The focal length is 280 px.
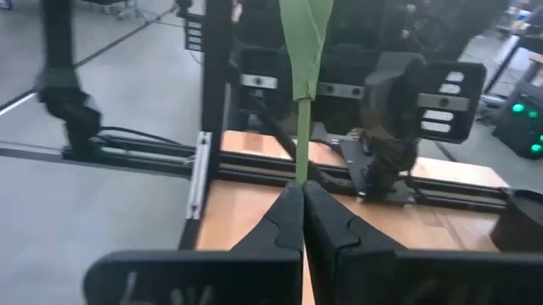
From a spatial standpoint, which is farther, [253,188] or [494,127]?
[494,127]

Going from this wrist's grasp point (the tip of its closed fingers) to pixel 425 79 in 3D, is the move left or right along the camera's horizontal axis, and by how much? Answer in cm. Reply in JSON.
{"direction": "right", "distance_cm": 10.3}

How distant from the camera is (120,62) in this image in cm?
286.3

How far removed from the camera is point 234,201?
1.674 ft

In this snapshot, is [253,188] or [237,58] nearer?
[237,58]

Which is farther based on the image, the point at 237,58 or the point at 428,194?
the point at 428,194

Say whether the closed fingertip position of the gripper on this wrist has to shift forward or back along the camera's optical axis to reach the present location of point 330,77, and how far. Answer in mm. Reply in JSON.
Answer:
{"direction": "forward", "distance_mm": 109}

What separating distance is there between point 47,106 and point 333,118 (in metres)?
0.470

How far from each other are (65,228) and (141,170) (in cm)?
107.2

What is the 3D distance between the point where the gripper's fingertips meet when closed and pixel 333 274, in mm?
48

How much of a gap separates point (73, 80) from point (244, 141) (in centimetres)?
34.6

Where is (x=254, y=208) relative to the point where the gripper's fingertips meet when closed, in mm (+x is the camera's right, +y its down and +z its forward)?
(-39, 86, 394)

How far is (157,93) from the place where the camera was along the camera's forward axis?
2.474m

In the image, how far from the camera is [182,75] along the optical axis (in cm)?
286.0

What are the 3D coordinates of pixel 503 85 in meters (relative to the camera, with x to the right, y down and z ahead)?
(2.910, -0.819, 3.417)

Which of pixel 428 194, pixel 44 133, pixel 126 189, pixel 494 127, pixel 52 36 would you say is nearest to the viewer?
pixel 52 36

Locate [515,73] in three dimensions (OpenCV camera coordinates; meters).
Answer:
(2.920, -0.933, 3.264)

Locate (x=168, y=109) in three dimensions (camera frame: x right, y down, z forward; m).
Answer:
(-0.846, -0.345, 2.277)

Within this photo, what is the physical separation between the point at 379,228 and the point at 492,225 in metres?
0.267

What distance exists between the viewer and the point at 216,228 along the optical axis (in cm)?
45.5

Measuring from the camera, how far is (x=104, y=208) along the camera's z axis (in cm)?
140.1

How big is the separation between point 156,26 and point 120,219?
3.599 meters

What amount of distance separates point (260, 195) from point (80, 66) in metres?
2.922

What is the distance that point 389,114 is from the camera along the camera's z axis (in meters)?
0.196

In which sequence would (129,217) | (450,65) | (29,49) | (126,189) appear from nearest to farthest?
(450,65)
(129,217)
(126,189)
(29,49)

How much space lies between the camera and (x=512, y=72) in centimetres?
331.2

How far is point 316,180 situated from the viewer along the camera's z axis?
0.561m
